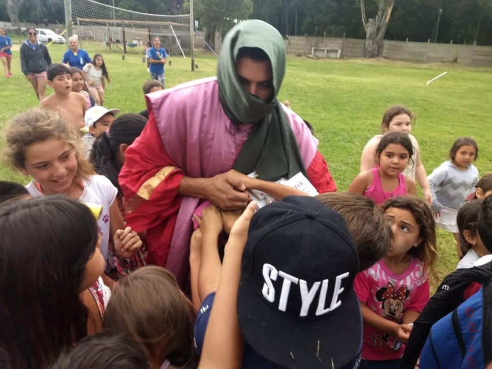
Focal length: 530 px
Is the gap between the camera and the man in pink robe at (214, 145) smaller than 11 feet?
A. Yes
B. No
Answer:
A
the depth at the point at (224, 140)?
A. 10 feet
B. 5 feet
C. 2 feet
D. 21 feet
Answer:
B
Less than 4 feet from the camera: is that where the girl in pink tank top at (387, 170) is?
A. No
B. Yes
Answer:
A
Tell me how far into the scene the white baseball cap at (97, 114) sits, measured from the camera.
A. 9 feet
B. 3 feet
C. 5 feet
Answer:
A
